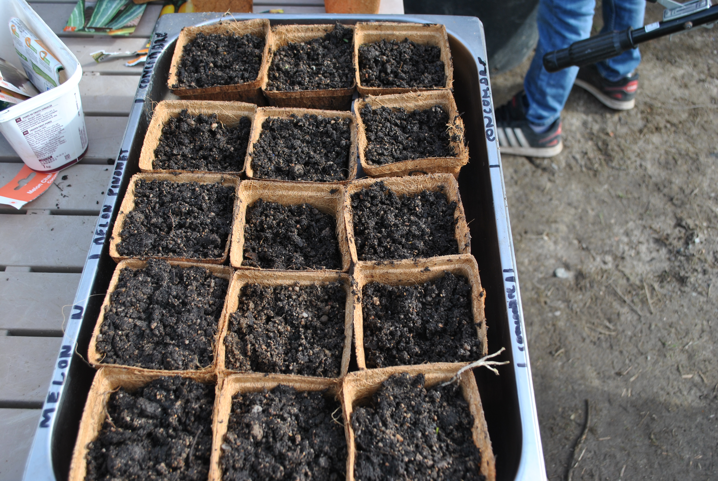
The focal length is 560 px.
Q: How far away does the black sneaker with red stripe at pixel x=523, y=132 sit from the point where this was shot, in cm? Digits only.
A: 139.3
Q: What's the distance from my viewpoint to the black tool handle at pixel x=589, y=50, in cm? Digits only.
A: 88.6
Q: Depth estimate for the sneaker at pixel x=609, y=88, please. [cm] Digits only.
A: 146.6
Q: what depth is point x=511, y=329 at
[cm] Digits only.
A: 70.9
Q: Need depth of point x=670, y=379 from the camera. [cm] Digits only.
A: 109.6
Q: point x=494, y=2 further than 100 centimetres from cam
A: Yes
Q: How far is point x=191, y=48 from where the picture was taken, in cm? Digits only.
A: 97.6
